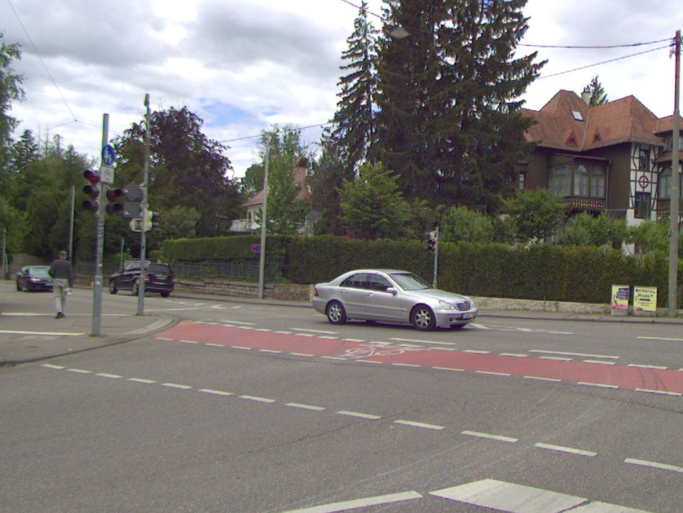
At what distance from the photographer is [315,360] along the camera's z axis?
31.9 ft

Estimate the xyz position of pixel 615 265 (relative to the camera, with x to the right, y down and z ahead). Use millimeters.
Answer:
(10885, 335, 25765)

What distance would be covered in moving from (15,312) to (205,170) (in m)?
65.3

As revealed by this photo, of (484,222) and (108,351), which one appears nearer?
(108,351)

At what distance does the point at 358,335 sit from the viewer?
1316cm

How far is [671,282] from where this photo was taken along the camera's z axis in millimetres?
23709

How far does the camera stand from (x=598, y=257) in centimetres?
2612

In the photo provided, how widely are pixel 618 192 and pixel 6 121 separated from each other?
4294cm

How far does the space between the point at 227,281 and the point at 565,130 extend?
32.6 meters

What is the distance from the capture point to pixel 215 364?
946cm

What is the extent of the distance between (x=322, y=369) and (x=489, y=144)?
1451 inches

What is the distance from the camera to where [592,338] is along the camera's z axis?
41.6 ft

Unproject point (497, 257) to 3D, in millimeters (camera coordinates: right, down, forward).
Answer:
(6745, 35, 28131)

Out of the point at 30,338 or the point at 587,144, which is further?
the point at 587,144

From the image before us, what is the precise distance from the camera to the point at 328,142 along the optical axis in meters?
60.1

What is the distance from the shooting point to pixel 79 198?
42.7 ft

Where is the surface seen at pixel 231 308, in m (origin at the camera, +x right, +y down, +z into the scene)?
(-3.48, 1.57, 21.17)

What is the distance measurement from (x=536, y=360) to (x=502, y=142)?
36.2 meters

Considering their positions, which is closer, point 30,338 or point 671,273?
point 30,338

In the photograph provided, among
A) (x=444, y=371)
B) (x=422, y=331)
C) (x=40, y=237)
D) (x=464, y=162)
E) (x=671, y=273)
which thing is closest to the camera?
(x=444, y=371)

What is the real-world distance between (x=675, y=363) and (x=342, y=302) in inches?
351

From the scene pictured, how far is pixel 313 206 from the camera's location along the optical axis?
69978mm

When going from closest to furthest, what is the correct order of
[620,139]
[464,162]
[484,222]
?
[484,222] < [464,162] < [620,139]
